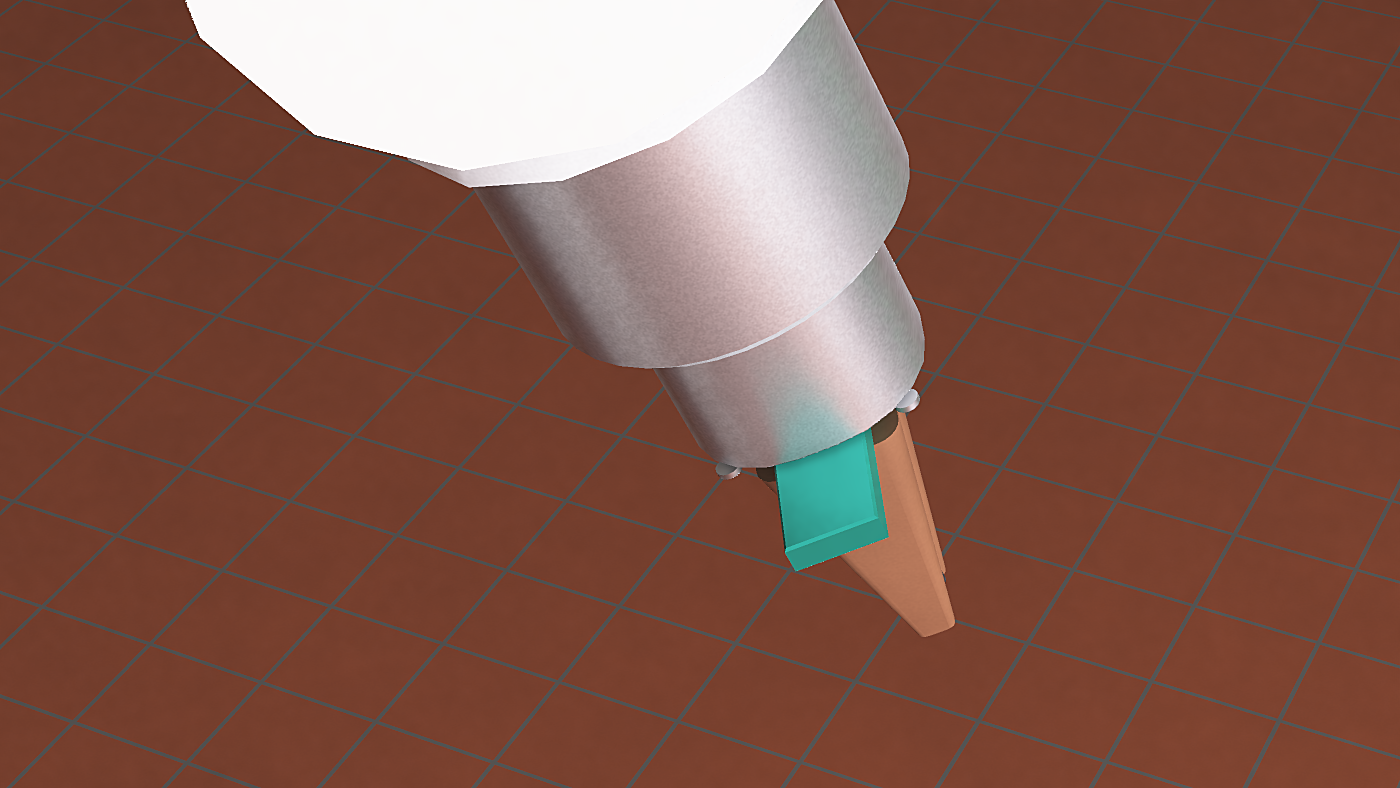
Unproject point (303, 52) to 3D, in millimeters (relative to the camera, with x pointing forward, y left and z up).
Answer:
(452, 57, 49)

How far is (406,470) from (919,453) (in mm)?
207

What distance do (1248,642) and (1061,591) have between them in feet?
0.241

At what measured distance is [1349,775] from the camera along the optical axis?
111.0cm

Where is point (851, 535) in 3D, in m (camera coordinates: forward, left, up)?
(0.549, -0.027, -0.025)

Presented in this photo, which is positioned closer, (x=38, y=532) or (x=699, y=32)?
(x=699, y=32)

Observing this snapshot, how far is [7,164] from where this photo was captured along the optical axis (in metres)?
1.442

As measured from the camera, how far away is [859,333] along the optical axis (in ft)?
1.818

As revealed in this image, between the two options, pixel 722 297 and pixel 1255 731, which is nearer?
pixel 722 297

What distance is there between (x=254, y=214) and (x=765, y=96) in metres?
0.922

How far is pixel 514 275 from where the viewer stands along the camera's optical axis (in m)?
1.369

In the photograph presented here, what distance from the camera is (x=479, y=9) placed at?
45.8cm

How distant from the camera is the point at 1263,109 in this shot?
58.67 inches

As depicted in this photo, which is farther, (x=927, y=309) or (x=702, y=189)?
(x=927, y=309)

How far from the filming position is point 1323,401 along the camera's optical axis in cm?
129.6

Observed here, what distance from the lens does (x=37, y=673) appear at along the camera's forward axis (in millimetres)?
1150

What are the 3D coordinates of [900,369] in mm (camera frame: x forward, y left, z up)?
(564, -36, 4)

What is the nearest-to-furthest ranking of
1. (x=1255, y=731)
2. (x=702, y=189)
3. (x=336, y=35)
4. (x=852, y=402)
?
(x=336, y=35), (x=702, y=189), (x=852, y=402), (x=1255, y=731)

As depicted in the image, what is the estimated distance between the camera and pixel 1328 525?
1227 mm

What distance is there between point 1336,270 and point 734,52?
941 mm

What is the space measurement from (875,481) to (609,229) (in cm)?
7.5

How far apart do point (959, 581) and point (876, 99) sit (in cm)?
67.0

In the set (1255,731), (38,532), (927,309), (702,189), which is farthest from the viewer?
(927,309)
